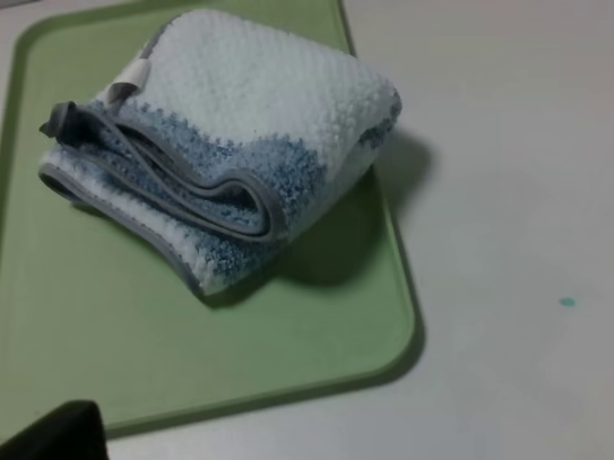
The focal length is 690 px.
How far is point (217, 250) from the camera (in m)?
0.391
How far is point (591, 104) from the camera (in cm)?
47.6
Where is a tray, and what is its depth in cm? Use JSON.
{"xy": [100, 322], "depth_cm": 41.7}
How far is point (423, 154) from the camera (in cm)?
46.6
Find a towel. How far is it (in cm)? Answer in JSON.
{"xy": [238, 127], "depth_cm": 39.3}
